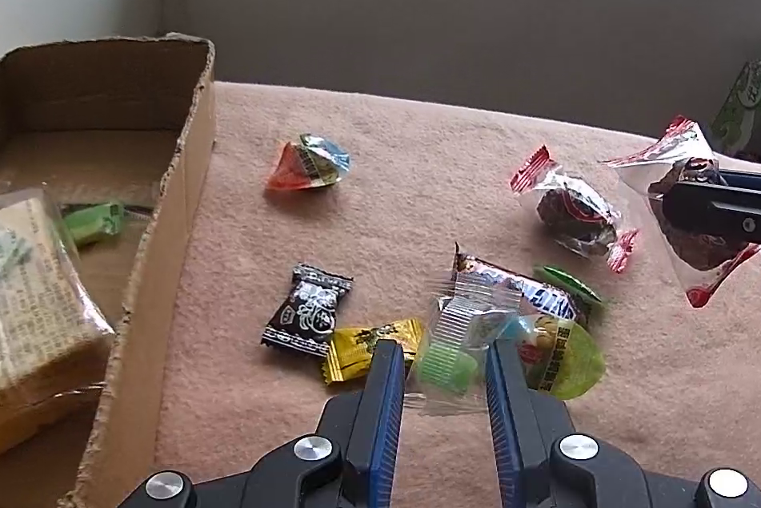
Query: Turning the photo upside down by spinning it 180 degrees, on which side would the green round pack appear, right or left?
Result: left
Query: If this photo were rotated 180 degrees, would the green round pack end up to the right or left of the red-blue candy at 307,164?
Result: left
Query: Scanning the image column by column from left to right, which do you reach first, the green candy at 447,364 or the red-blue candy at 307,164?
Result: the red-blue candy
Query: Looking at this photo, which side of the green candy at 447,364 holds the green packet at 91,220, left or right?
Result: left
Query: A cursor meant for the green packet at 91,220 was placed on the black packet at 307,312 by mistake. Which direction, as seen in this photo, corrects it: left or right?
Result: left
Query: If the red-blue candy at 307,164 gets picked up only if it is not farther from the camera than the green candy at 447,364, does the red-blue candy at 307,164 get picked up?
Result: no
